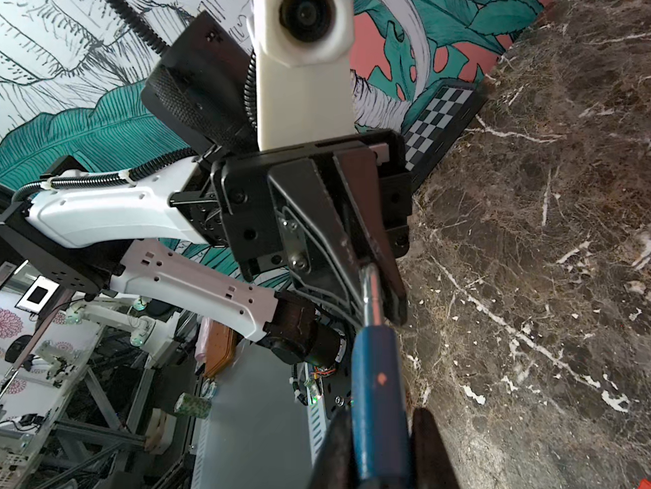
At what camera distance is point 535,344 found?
33.2 centimetres

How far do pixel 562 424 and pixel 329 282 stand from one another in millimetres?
283

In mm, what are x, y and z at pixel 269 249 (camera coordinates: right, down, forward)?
(-29, 3, 194)

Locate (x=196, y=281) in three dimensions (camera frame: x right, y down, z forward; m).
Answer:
(-0.161, 0.044, 0.473)

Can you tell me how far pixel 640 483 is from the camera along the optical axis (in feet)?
0.70

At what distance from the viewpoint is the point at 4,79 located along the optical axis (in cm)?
62.3

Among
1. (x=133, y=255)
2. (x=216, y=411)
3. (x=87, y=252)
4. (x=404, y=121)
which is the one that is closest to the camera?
(x=87, y=252)

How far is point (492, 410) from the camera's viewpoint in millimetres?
340

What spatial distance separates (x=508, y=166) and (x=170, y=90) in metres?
0.45

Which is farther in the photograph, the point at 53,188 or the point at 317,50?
the point at 53,188

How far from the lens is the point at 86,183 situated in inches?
14.40

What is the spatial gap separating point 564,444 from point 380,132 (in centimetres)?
30.1

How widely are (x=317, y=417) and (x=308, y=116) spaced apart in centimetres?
49.6

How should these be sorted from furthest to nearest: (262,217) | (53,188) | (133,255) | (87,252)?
(133,255) → (87,252) → (53,188) → (262,217)

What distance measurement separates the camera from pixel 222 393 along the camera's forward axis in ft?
2.84

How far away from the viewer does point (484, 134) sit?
1.822 feet

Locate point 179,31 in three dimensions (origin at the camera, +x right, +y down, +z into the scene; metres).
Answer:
(-0.239, -0.336, 0.604)

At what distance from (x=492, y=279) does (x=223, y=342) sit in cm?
74.8

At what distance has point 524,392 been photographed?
0.32 meters

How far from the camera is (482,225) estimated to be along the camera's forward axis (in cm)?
46.7

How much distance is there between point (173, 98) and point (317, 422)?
48.3 centimetres

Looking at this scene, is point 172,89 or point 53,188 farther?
point 53,188

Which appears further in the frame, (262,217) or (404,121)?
(404,121)
